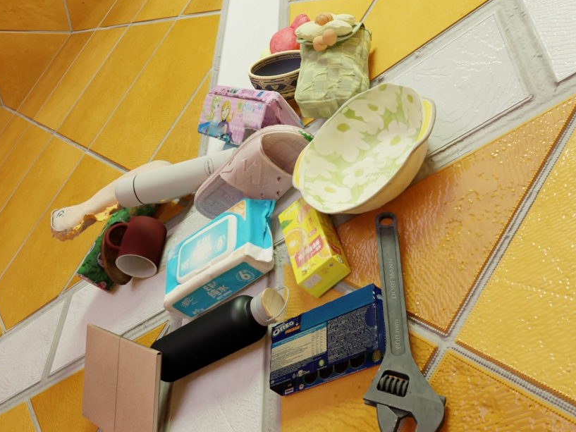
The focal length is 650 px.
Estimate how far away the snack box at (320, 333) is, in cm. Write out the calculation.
Edge pixels: (269, 361), (384, 321)
Real span ~ 13.3 cm
Span in the image = sqrt((384 - 269)**2 + (361 - 321)**2) = 122 px
Depth = focal length * real span / span in the image = 650 * 13.3 / 122 = 70.9 cm
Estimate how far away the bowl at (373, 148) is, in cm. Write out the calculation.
Edge pixels: (415, 91), (319, 211)
Real span ~ 19.1 cm
Span in the image = sqrt((415 - 319)**2 + (211 - 91)**2) = 154 px
Depth = focal length * real span / span in the image = 650 * 19.1 / 154 = 80.6 cm
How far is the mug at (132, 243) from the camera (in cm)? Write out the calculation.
Edge pixels: (103, 246), (164, 246)
Real span ~ 10.8 cm
Span in the image = 164 - 103 = 61 px
Depth = focal length * real span / span in the image = 650 * 10.8 / 61 = 115.1 cm
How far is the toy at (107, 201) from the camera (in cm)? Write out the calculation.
Edge pixels: (50, 228), (170, 165)
Real span ~ 23.8 cm
Span in the image = sqrt((170 - 50)**2 + (228 - 165)**2) = 136 px
Depth = focal length * real span / span in the image = 650 * 23.8 / 136 = 113.8 cm
